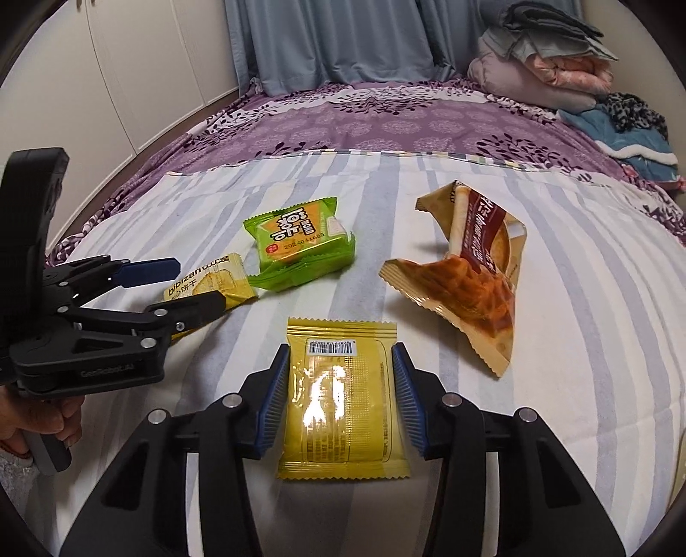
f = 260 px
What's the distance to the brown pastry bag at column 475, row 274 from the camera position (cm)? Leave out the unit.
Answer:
10.7
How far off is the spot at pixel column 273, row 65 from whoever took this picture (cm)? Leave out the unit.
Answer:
92.8
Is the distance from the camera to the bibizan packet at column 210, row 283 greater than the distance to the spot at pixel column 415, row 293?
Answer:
yes
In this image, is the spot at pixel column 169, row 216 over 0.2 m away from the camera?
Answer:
yes
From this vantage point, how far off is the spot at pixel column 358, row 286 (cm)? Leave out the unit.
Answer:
16.4
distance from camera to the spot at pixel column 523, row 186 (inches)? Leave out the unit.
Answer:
9.5
